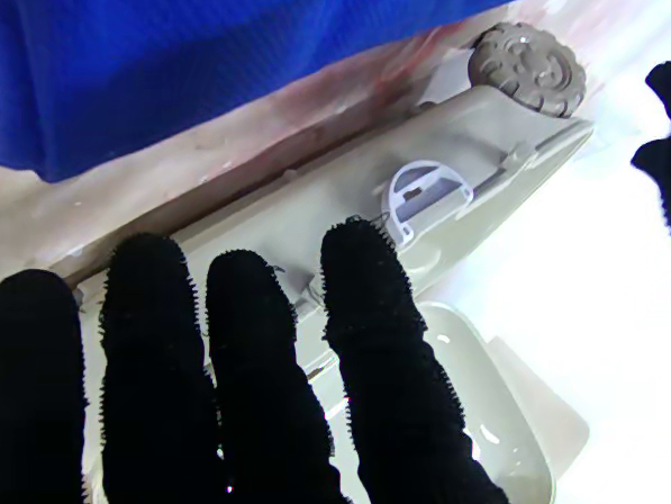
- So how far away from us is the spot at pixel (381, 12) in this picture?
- Its depth is about 15.7 centimetres.
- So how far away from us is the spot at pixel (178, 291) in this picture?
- Its depth is about 10.6 centimetres.
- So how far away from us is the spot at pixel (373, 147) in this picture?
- Its depth is about 26.1 centimetres.
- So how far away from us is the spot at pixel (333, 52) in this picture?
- Its depth is about 15.7 centimetres.
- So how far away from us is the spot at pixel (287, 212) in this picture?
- Its depth is about 24.2 centimetres.
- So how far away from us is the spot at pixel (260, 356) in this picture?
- Its depth is about 10.2 centimetres.
